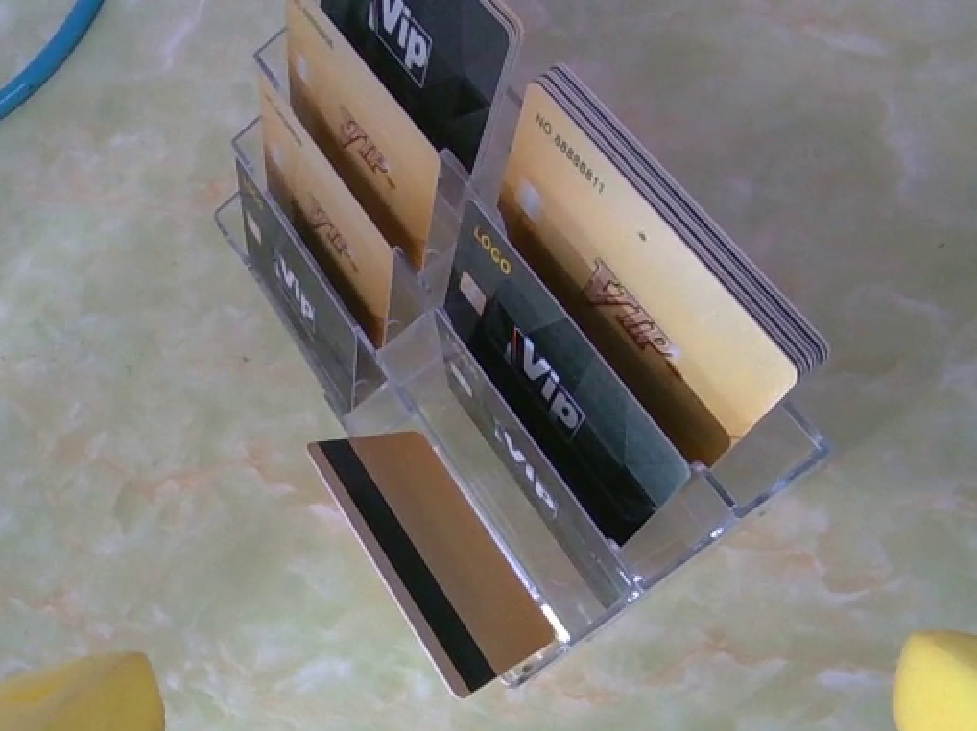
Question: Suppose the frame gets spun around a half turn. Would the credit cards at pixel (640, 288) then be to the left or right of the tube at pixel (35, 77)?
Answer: left

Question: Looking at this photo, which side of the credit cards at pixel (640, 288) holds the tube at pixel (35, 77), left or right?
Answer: left

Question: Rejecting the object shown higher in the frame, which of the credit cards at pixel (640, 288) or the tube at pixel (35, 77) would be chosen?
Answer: the credit cards

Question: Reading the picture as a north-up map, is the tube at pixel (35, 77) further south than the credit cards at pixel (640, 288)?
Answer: no

